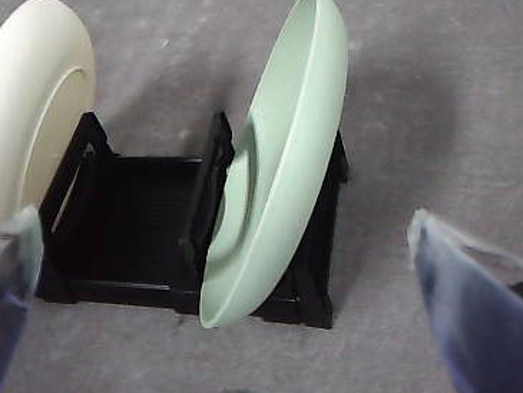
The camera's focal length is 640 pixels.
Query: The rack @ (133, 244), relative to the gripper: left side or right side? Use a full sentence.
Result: The rack @ (133, 244) lies to the gripper's left.
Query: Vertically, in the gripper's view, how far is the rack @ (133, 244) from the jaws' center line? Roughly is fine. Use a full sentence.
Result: In the wrist view, the vertical jog that puts the tool tip in line with the rack @ (133, 244) is 19 centimetres down.
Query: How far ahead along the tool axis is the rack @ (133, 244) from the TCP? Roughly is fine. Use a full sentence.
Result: The gripper's remaining advance to be level with the rack @ (133, 244) is 28 centimetres.
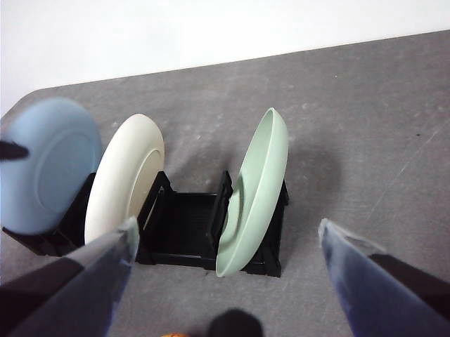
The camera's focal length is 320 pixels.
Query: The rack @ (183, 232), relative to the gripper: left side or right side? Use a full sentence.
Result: The rack @ (183, 232) lies to the gripper's left.
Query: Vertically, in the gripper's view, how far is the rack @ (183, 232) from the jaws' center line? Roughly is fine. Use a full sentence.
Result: In the wrist view, the vertical jog that puts the tool tip in line with the rack @ (183, 232) is 19 centimetres down.
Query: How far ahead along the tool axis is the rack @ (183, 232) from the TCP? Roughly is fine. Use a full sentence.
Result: The gripper's remaining advance to be level with the rack @ (183, 232) is 29 centimetres.
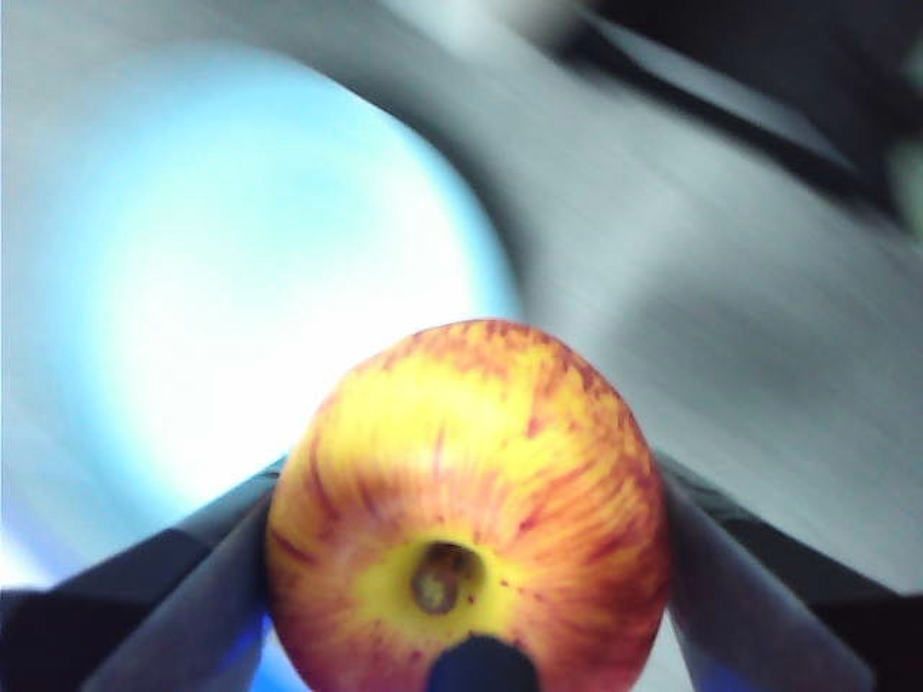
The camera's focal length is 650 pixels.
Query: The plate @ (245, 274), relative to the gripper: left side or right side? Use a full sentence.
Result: The plate @ (245, 274) lies to the gripper's left.
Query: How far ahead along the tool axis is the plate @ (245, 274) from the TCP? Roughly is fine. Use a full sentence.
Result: The gripper's remaining advance to be level with the plate @ (245, 274) is 14 centimetres.
